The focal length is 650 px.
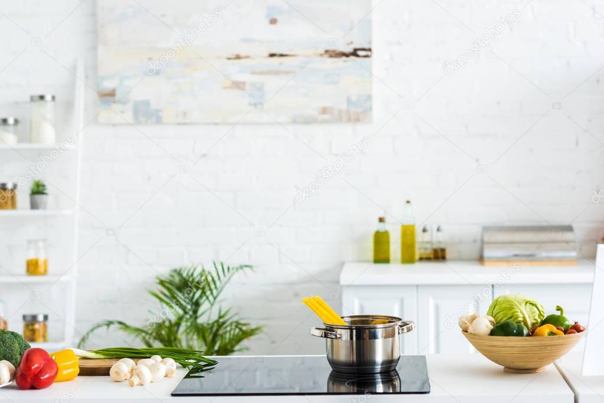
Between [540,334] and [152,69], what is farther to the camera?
[152,69]

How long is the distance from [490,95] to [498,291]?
110cm

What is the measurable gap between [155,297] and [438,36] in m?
1.98

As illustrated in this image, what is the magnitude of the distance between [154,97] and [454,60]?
1.59m

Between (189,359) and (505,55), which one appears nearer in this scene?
(189,359)

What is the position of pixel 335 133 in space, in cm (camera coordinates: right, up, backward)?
(17, 36, -341)

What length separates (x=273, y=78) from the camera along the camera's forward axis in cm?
340

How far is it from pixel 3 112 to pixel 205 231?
1.27 m

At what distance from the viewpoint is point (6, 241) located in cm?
350

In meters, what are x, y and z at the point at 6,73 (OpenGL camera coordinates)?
(-1.60, 0.69, -3.50)

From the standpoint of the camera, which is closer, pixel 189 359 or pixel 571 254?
pixel 189 359

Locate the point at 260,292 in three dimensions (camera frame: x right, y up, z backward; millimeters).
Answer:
(-223, -487, -3447)

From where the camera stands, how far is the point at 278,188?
11.3 feet

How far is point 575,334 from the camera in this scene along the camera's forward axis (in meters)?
1.53

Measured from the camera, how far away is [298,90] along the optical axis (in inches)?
134

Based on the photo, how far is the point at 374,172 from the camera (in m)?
3.41

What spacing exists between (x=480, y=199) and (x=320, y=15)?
50.3 inches

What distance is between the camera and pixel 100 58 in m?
3.44

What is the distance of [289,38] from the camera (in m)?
3.39

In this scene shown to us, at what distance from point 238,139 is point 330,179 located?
21.0 inches

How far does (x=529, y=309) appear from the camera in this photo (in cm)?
159
